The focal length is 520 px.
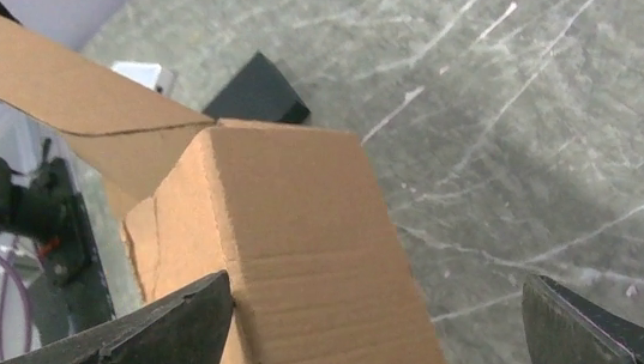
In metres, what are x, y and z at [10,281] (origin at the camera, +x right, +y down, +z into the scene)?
(-0.427, 0.141, 0.774)

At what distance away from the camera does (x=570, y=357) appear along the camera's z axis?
3.88 inches

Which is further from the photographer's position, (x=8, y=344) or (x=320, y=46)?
(x=8, y=344)

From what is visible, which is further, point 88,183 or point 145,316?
point 88,183

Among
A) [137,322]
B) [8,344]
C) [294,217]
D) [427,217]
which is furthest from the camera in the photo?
[8,344]

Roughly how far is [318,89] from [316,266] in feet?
1.385

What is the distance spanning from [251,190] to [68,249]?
613 mm

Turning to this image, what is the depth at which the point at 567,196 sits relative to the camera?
0.383 metres

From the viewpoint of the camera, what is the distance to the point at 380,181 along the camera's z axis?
48.6 centimetres

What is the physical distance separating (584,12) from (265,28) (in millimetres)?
369

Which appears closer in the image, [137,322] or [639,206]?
[137,322]

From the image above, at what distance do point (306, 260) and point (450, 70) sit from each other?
1.197 feet

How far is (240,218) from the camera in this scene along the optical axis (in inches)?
6.63

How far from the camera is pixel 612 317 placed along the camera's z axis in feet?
0.316

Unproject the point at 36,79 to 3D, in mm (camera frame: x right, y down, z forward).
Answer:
(-108, -39, 219)

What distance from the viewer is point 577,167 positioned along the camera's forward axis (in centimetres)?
38.7

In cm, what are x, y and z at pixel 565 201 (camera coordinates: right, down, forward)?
(18.9, 1.5, 38.3)

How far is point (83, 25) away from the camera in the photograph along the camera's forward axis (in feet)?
2.877

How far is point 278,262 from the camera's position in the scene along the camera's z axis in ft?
0.539

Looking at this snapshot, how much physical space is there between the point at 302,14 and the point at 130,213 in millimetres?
458

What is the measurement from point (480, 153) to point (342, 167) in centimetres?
27.6

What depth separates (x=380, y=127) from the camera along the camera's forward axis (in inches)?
19.97

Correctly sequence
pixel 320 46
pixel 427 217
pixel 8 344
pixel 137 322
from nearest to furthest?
pixel 137 322, pixel 427 217, pixel 320 46, pixel 8 344
